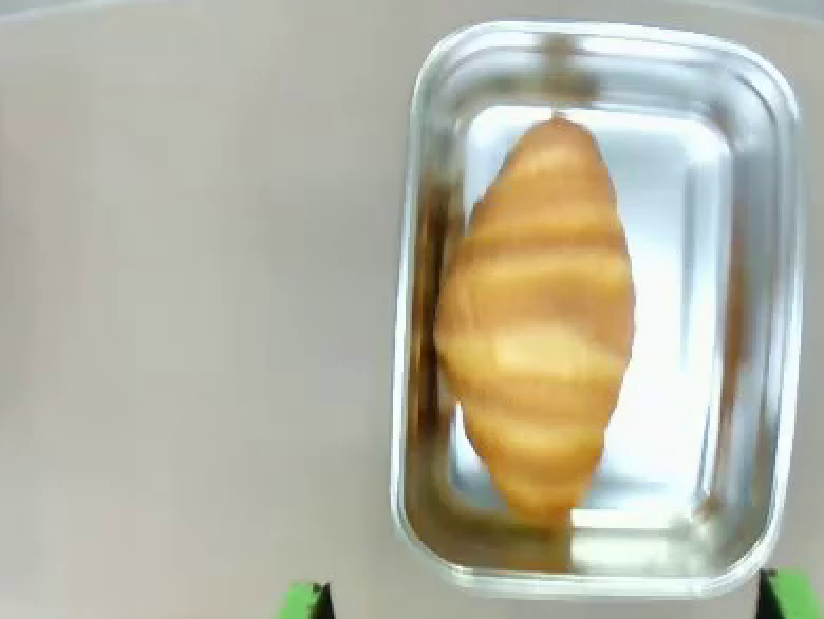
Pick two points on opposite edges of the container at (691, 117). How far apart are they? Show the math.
Actual span ≈ 12.9 cm
Opposite edges: (398, 304), (799, 316)
Span in pixels = √((799 − 398)² + (316 − 304)²) = 401 px
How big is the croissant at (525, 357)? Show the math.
Actual span ≈ 12.6 cm
Opposite edges: (490, 478), (591, 133)
Span in pixels = √((591 − 490)² + (478 − 133)²) = 359 px
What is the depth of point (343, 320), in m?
0.289
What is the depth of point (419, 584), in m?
0.298
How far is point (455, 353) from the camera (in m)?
0.251
